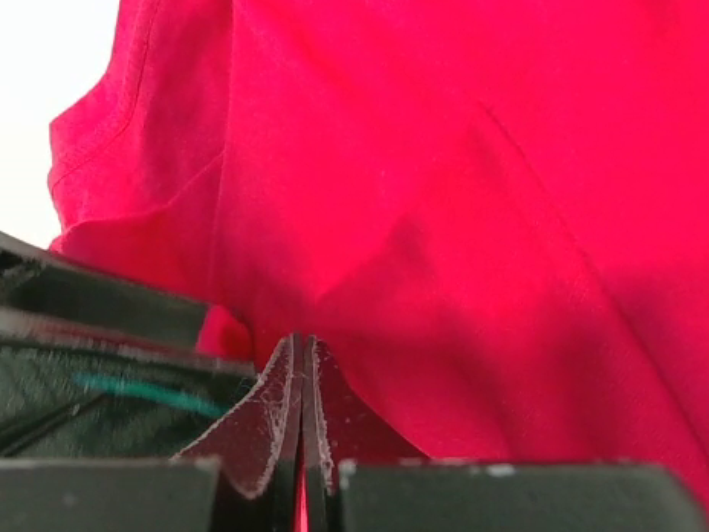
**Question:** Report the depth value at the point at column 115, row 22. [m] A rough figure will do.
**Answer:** 0.19

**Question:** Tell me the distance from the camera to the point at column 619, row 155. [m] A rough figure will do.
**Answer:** 0.10

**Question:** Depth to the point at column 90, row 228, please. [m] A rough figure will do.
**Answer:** 0.18

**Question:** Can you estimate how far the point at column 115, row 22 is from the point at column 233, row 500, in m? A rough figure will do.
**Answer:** 0.20

